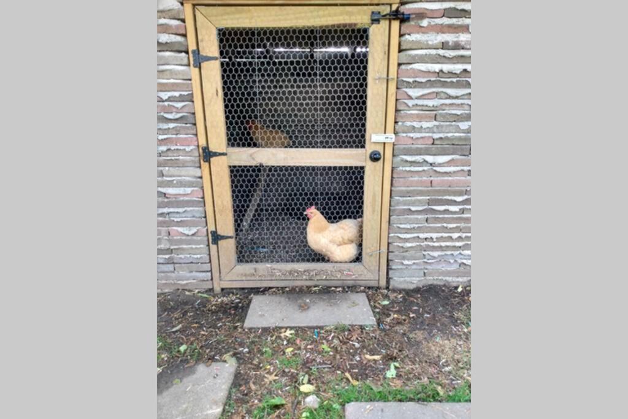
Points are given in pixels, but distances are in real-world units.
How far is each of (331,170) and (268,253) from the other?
2.85 ft

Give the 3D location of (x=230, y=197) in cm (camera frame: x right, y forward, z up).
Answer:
(-61, 252, 9)

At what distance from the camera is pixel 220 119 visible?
2338mm

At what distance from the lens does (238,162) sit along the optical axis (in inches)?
95.6

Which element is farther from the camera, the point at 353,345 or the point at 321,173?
the point at 321,173

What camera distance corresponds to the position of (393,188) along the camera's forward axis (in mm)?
2508

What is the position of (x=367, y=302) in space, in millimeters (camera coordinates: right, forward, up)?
(398, 2557, -695)

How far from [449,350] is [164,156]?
231 cm

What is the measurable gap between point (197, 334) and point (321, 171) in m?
1.47

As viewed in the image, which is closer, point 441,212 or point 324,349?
point 324,349

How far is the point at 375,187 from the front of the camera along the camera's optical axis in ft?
8.16

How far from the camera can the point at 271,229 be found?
2973 millimetres

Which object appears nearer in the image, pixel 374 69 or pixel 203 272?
pixel 374 69

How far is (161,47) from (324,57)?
1.08 meters

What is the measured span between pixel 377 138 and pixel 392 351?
1.40 metres

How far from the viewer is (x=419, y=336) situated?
2258mm

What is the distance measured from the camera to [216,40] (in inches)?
85.3

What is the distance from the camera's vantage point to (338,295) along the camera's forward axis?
8.68 feet

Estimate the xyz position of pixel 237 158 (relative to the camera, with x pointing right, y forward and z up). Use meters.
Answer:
(-0.54, 2.42, 0.36)

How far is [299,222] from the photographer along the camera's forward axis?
300 cm

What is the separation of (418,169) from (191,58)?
1.71 metres
